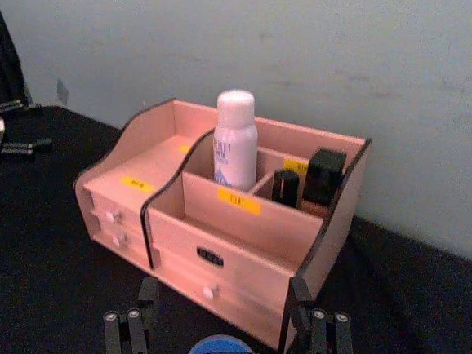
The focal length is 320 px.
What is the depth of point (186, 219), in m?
0.385
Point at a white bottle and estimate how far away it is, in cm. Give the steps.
Pixel: (235, 146)
Opposite edges: (233, 187), (237, 89)
Size in the image = √((237 - 233)² + (187 - 89)²) = 98 px
Actual size ≈ 9.7 cm
Distance = focal length · actual size / size in the image = 320 · 9.7 / 98 = 31.7 cm
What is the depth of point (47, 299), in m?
0.348
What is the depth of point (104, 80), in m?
0.707
